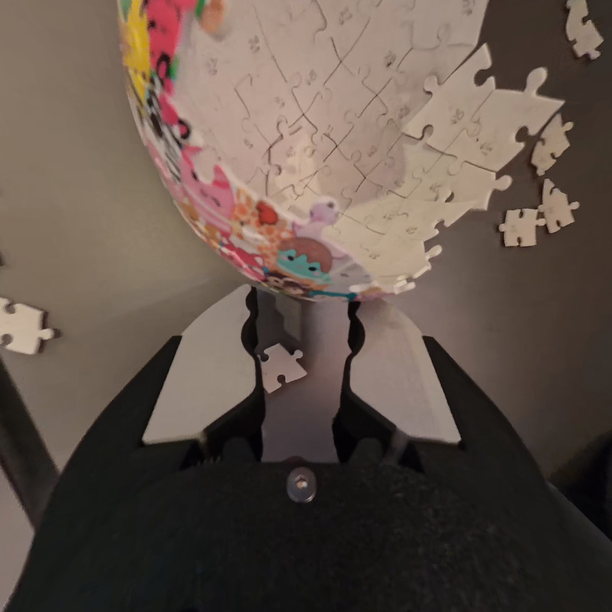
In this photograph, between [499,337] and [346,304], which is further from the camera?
[499,337]

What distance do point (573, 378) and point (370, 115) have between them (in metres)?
0.273

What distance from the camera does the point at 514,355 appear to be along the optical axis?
0.680 feet

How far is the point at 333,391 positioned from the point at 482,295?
13.4 centimetres

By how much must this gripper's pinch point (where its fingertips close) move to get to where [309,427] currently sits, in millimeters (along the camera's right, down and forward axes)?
(3, 94, 34)

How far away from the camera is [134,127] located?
13.8 cm

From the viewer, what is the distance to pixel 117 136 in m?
0.138

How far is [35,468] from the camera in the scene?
14.5 centimetres

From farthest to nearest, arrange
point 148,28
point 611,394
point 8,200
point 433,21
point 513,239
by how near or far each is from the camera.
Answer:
point 611,394, point 513,239, point 8,200, point 433,21, point 148,28

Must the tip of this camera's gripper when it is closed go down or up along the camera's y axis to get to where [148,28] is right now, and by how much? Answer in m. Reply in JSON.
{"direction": "up", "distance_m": 0.038}

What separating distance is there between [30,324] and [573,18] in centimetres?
40.7

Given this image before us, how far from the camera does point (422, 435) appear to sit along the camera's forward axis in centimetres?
6.1

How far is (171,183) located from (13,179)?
14.0cm

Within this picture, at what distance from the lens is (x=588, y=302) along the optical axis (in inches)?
8.57

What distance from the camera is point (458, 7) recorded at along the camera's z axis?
0.302ft

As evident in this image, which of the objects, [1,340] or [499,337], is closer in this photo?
[1,340]

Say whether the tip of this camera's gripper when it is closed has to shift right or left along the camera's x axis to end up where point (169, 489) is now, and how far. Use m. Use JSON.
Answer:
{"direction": "left", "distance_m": 0.024}

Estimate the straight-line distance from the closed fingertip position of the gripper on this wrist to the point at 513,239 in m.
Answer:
0.170

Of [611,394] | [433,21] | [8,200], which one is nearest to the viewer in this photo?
[433,21]

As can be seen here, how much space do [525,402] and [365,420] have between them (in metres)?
0.227

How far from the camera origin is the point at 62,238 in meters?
0.137

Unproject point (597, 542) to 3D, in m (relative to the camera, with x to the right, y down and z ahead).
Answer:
(0.205, 0.166, 0.181)

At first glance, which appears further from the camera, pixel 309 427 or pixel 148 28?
pixel 309 427

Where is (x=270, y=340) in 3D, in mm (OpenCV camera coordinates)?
(-23, 23, 166)

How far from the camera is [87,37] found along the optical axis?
5.14 inches

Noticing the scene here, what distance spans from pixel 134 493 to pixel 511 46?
31.1cm

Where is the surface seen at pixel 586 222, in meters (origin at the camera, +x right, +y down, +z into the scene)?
(0.228, -0.068, 0.209)
